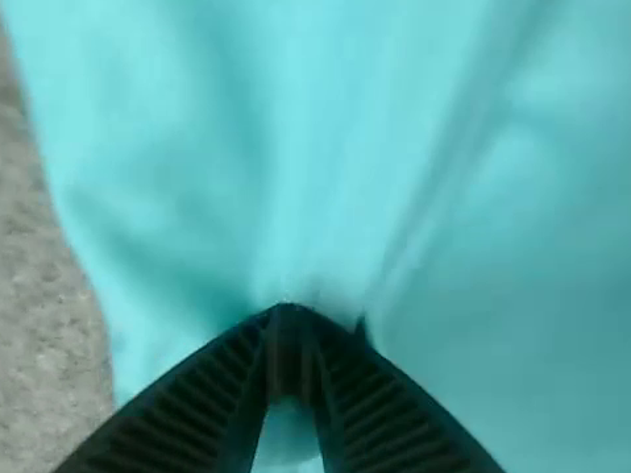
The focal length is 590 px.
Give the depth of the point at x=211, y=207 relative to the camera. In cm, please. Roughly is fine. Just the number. 12
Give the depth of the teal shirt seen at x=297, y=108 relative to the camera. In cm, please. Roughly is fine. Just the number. 11
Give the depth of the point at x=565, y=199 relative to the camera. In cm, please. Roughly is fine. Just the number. 12
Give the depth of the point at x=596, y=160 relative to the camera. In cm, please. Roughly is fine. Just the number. 11
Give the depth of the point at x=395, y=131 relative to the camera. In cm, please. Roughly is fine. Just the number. 11
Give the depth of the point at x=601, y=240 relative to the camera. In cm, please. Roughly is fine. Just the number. 12
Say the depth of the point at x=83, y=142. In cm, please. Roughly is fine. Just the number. 12
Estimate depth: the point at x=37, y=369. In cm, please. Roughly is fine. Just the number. 14
